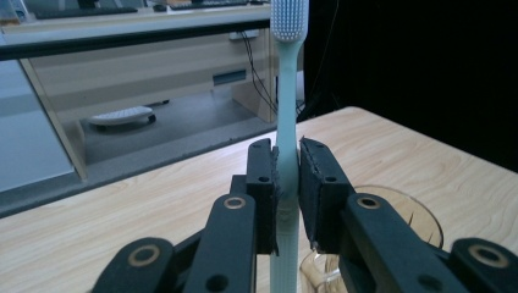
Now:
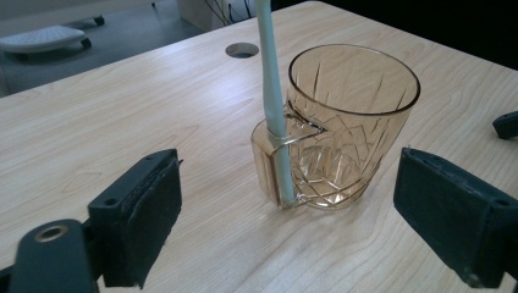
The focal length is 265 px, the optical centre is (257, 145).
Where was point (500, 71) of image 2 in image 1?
out of view
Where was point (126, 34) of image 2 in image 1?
[185, 112]
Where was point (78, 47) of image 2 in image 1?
[145, 121]
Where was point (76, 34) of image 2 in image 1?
[145, 111]
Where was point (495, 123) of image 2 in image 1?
out of view
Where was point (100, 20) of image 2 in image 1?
[166, 101]
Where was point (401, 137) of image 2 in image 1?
hidden
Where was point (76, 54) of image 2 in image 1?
[143, 126]
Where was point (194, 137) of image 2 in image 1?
hidden
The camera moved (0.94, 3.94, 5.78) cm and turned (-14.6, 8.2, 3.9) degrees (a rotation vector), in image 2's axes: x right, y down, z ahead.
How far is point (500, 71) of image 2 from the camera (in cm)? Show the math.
Same point in image 1: out of view, so can't triangulate
Depth by eye ≈ 35.0 cm
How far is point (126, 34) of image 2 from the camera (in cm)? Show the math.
Same point in image 1: (185, 112)
Lens distortion: small
Corrected for the turn = (185, 112) rotated by (14.6, -8.2, -3.9) degrees = (131, 43)
Disparity in y = 43 - 34 = 9 px, too small to triangulate
Depth by eye ≈ 178.6 cm
